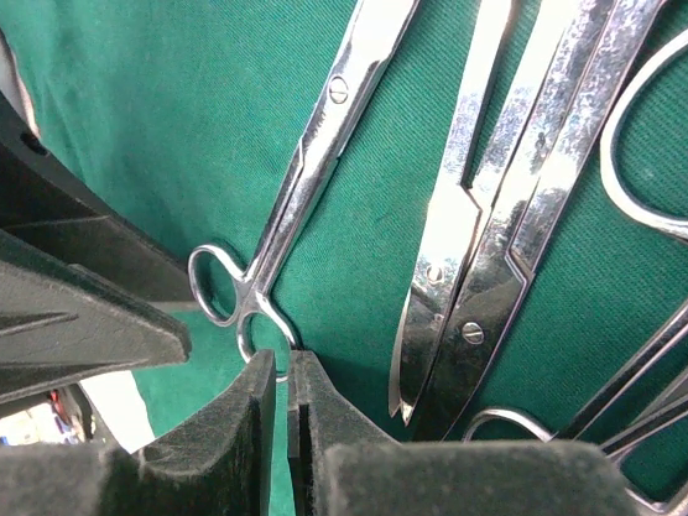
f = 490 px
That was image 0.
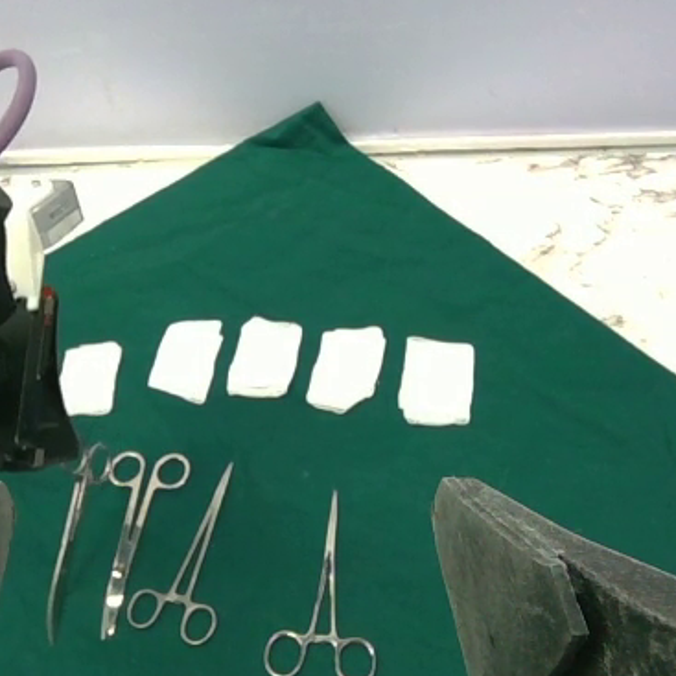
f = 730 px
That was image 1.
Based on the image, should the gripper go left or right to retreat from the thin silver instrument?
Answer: Right
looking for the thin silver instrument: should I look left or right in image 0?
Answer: Right
